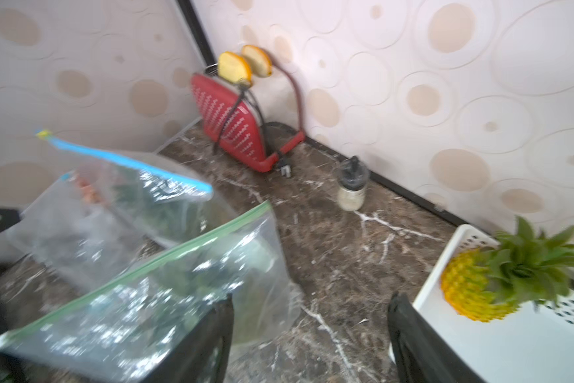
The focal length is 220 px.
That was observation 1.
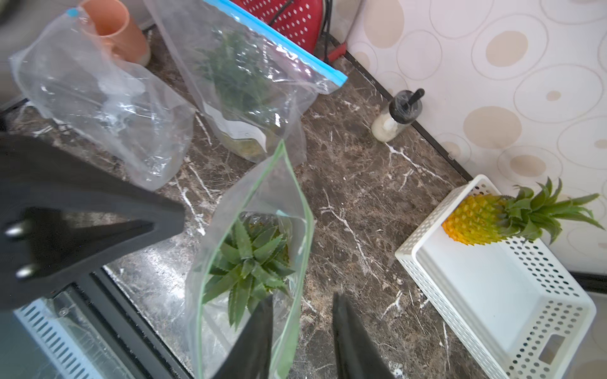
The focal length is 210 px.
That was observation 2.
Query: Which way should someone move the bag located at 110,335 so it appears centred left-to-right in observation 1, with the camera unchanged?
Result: right
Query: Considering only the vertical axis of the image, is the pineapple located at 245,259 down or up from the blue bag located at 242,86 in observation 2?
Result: down
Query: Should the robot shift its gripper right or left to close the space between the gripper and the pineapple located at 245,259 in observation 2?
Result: left
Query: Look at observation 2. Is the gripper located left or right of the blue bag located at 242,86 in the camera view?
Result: right
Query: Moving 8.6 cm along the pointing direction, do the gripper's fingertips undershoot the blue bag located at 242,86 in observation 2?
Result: yes
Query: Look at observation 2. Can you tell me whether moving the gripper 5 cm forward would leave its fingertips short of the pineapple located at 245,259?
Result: yes
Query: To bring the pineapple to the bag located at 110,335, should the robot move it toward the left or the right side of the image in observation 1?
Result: left
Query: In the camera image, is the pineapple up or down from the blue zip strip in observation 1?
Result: down
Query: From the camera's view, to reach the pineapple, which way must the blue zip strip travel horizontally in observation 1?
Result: right
